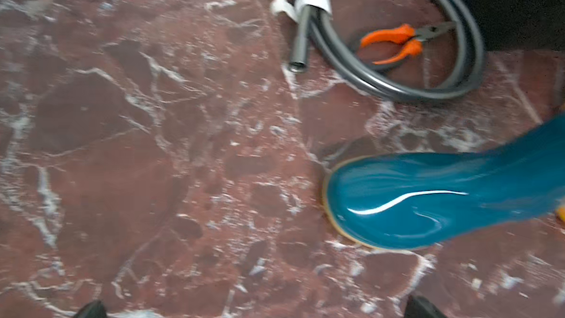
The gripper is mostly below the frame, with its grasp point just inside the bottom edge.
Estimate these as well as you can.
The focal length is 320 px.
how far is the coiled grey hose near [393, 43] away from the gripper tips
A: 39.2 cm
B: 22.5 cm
A
